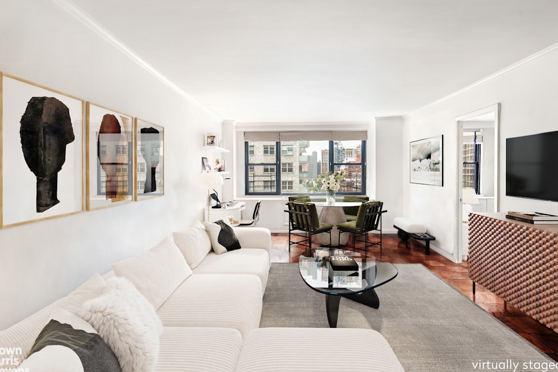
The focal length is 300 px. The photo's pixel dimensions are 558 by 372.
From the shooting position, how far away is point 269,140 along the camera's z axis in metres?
7.19

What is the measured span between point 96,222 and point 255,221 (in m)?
3.77

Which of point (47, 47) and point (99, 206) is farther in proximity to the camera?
point (99, 206)

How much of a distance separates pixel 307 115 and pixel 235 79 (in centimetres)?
271

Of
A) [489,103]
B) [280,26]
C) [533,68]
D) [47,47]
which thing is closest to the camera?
[47,47]

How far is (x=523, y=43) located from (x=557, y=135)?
2.90 ft

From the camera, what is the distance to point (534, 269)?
2532mm

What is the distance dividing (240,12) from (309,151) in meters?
5.38

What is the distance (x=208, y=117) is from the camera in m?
5.72

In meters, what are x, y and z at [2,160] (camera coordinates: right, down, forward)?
(-1.42, -0.13, 1.56)

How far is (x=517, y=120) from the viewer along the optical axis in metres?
3.28

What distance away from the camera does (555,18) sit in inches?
89.2

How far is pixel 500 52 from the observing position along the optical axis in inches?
115

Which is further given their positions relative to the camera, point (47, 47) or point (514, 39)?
point (514, 39)

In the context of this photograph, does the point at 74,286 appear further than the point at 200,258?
No

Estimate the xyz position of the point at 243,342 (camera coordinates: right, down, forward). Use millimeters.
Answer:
(-219, 980, 1884)

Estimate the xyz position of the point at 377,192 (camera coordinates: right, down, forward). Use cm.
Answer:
(219, 15, 668)

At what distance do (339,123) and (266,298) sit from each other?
482 cm

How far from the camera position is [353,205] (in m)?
5.98

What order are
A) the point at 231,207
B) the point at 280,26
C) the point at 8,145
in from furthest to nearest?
the point at 231,207 → the point at 280,26 → the point at 8,145

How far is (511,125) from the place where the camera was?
3.38 metres

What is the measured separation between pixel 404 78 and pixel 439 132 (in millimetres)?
1814

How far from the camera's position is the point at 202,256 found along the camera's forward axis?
3223 mm
